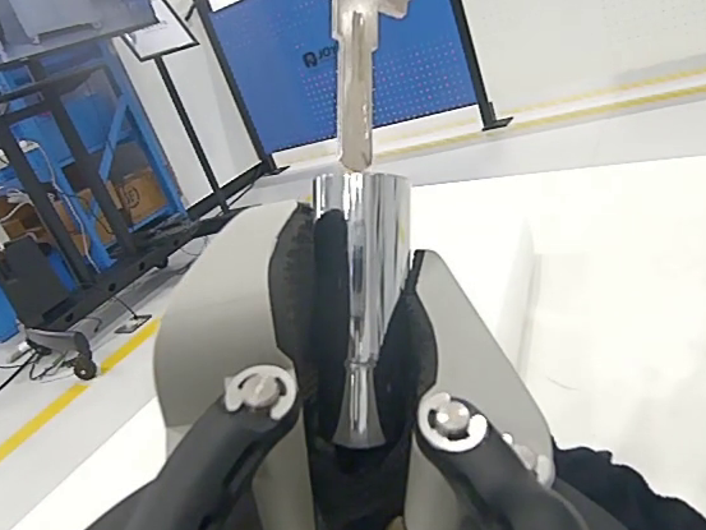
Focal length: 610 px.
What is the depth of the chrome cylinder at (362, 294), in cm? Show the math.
True size ≈ 5.4 cm
Endpoints: (360, 171), (365, 447)
Apparent size = √((365 - 360)² + (447 - 171)²) = 276 px
Depth = focal length · true size / apparent size = 610 · 5.4 / 276 = 11.9 cm
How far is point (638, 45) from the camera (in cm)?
278.2
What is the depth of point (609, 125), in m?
2.612
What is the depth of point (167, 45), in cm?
295.1
